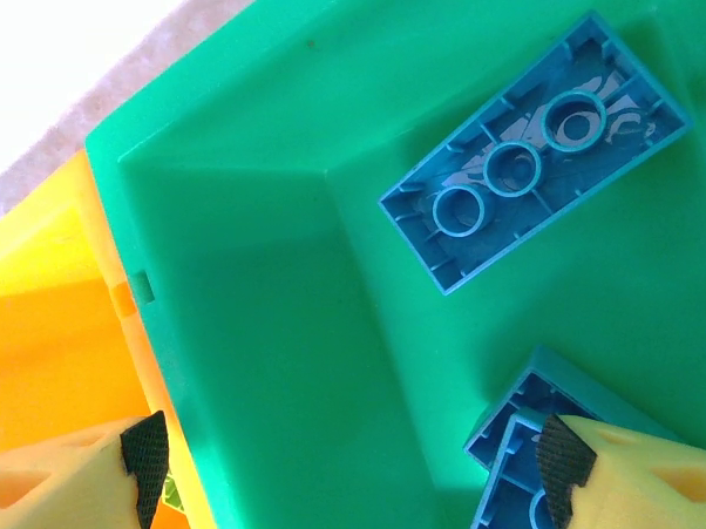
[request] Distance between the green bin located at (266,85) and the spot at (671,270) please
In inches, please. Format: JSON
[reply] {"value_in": 4.3}
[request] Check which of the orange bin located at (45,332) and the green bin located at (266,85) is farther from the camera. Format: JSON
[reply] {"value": "orange bin"}
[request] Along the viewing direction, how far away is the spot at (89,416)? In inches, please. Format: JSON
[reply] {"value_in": 7.7}
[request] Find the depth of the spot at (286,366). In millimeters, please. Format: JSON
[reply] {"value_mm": 122}
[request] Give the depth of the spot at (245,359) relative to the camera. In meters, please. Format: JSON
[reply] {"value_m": 0.112}
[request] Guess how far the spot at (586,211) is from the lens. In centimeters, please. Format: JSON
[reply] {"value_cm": 12.3}
